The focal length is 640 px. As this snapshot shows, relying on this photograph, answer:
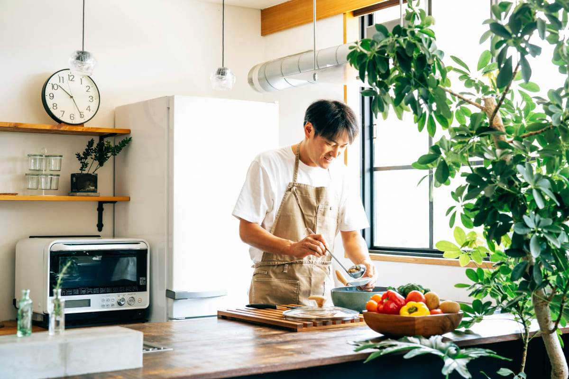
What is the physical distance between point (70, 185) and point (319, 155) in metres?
2.00

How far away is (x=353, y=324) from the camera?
2158 millimetres

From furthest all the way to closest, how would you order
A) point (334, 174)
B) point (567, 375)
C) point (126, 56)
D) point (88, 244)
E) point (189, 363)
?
point (126, 56) > point (88, 244) > point (334, 174) > point (567, 375) > point (189, 363)

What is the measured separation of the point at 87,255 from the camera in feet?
11.7

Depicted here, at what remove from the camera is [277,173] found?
2.75 meters

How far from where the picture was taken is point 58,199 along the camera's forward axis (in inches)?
151

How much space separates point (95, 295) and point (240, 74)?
6.83 ft

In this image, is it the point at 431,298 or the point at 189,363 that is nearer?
the point at 189,363

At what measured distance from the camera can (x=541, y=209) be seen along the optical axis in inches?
66.4

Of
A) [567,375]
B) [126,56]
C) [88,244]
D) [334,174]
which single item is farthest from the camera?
[126,56]

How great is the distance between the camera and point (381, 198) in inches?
174

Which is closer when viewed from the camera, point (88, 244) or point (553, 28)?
point (553, 28)

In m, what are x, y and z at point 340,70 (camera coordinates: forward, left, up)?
(3.53, -0.31, 0.66)

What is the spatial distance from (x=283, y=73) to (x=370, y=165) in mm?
995

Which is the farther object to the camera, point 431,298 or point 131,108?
point 131,108

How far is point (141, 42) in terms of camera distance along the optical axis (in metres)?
4.42

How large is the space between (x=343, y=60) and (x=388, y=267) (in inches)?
55.6

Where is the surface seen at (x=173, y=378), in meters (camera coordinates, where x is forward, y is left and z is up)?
(1.37, 0.24, -0.40)

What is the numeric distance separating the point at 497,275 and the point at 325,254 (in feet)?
2.54

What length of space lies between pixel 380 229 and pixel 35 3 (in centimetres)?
267

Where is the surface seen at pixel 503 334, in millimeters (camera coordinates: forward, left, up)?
(1948, -666, -441)

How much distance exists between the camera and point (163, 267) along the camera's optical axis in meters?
3.72

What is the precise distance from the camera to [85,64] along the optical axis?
361 cm
